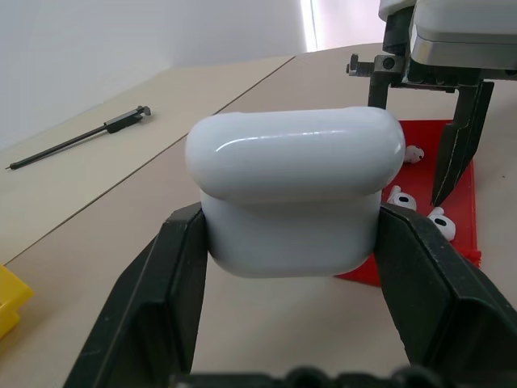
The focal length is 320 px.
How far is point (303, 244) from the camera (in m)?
0.09
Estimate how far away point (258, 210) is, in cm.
8.4
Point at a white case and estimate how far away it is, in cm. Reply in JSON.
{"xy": [295, 190], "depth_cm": 7.5}
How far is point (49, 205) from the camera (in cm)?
33.9
